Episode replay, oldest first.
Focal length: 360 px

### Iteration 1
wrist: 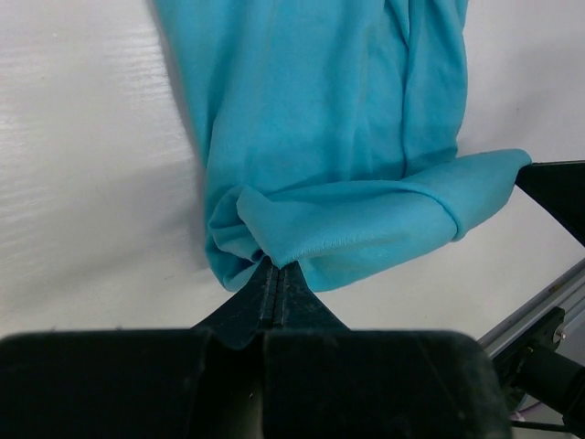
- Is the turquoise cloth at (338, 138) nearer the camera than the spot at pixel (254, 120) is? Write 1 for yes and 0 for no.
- 0
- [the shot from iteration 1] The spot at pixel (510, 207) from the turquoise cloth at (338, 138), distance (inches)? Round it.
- about 10 inches
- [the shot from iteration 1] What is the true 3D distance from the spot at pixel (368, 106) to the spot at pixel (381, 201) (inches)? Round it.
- about 3 inches

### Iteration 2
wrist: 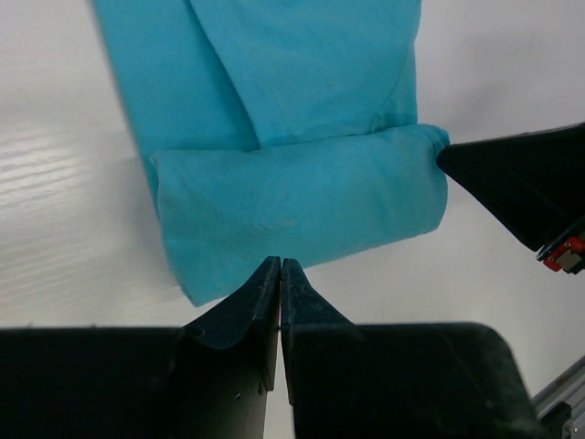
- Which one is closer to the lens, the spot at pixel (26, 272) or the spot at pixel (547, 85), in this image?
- the spot at pixel (26, 272)
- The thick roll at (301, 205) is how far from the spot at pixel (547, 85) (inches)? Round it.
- about 13 inches
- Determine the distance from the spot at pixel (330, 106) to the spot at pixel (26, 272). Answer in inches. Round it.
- about 8 inches
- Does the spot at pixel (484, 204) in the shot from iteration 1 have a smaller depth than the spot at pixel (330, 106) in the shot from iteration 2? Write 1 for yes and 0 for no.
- 1
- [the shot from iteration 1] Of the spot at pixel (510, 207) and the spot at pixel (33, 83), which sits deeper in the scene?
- the spot at pixel (510, 207)
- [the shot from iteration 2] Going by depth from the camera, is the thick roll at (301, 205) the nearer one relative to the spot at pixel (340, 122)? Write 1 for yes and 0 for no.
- 1
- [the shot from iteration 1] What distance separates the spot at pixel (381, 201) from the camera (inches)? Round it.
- about 7 inches
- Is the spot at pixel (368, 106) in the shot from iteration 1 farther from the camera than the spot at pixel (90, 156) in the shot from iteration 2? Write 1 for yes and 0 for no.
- 1
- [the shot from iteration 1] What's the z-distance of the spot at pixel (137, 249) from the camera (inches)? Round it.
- about 7 inches
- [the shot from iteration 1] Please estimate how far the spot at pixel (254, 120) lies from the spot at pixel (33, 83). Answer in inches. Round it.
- about 4 inches
